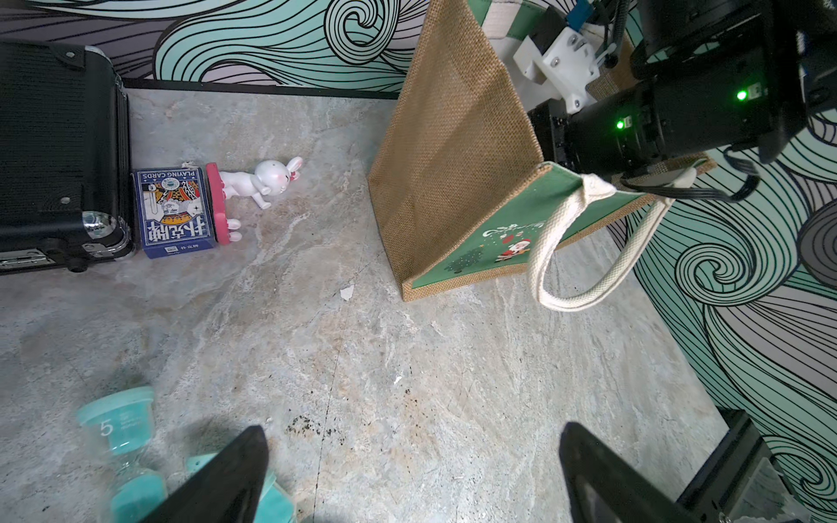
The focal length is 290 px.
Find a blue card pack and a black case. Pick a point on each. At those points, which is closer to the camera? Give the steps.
Blue card pack: pixel (172, 195), depth: about 30.6 cm
Black case: pixel (65, 149), depth: about 24.9 cm
Compare the depths: 24.9 < 30.6
Answer: black case
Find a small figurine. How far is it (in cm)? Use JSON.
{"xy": [271, 177], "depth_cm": 33.7}
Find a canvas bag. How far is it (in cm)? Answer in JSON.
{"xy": [466, 191], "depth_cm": 25.1}
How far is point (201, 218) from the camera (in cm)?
30.7
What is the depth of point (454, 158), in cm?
25.7
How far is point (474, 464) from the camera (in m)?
0.33
